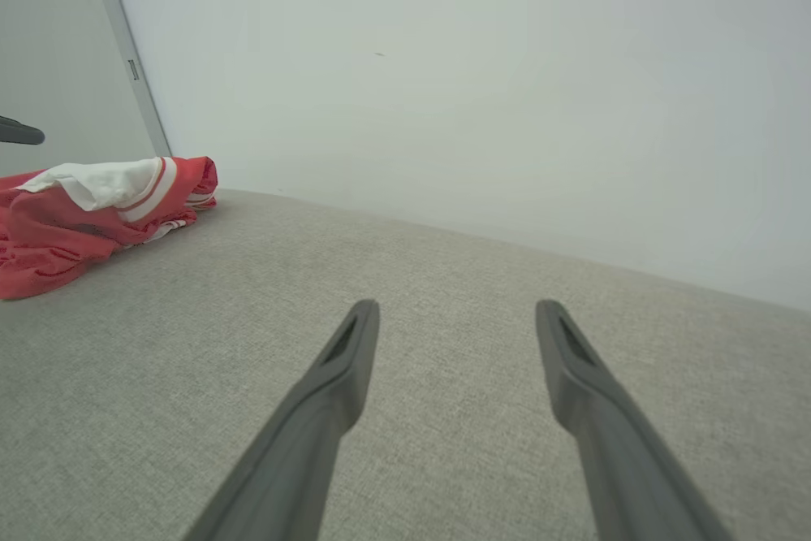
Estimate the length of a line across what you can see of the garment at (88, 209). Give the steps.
True size ≈ 7.6 cm
Opposite edges: (79, 165), (99, 260)
Size in pixels = sqrt((99 - 79)^2 + (260 - 165)^2) = 97 px
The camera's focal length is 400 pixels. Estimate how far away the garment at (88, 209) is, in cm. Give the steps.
Distance = focal length * true size / size in pixels = 400 * 7.6 / 97 = 31.3 cm
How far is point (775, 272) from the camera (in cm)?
41.9
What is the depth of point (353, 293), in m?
0.283
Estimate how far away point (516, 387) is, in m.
0.206
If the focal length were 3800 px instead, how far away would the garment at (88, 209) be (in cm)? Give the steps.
Distance = focal length * true size / size in pixels = 3800 * 7.6 / 97 = 297.7 cm
